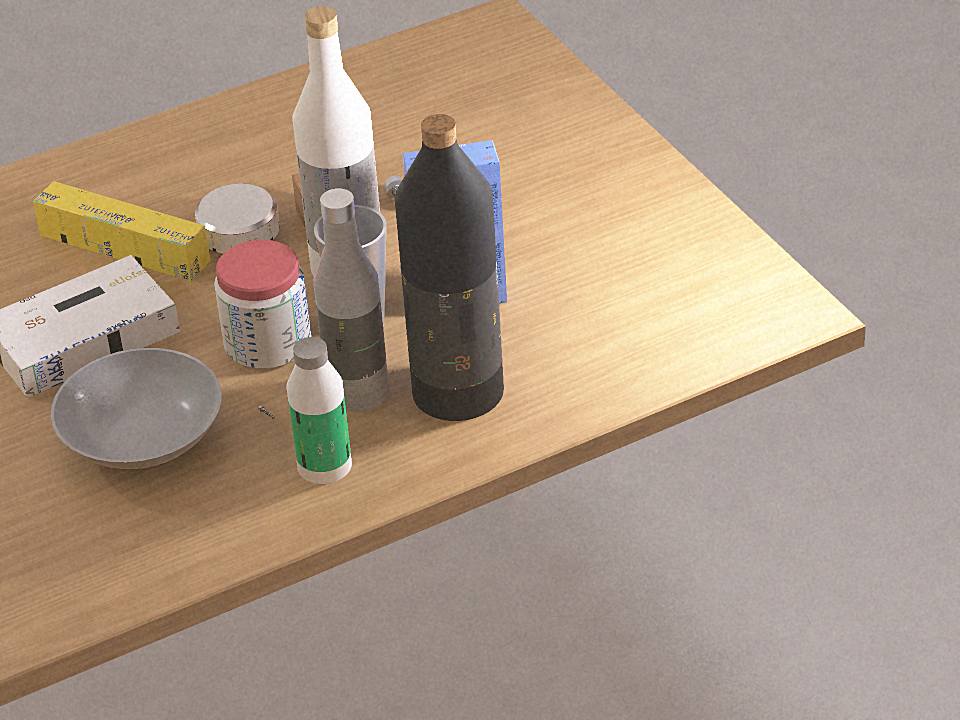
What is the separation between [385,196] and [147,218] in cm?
25.6

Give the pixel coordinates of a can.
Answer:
[237, 216]

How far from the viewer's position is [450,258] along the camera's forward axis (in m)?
2.145

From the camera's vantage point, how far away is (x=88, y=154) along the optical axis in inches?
103.52

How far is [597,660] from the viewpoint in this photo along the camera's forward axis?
10.306 feet

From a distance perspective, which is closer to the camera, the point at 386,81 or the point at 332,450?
the point at 332,450

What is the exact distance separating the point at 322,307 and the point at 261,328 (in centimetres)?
10.7

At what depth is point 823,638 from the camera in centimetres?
315.1

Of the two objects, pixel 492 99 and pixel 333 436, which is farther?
pixel 492 99

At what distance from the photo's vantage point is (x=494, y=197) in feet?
7.592

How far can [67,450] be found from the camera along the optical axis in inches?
89.32

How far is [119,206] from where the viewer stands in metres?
2.476

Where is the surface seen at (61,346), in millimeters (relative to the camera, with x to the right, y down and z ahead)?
(-404, -13, 2326)

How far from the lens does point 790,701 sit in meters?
3.072

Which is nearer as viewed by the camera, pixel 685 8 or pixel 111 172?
pixel 111 172

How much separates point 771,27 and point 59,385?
2.202m

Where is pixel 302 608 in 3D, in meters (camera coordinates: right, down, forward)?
(-0.239, 0.334, 3.238)

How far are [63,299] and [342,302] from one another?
0.337 m

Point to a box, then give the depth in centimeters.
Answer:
(122, 230), 245.3 centimeters
